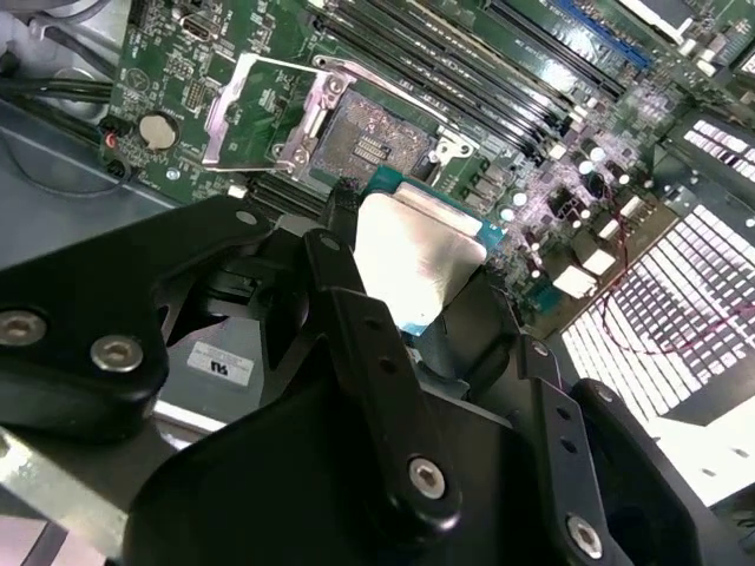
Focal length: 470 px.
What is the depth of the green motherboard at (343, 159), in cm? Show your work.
Actual span ≈ 32.8 cm
Edges: (107, 159), (652, 159)
Span in pixels = 652 - 107 = 545 px
Distance from the camera = focal length · actual span / span in pixels = 470 · 32.8 / 545 = 28.3 cm
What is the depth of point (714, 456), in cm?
47.1
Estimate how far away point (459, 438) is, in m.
0.081
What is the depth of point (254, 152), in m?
0.279
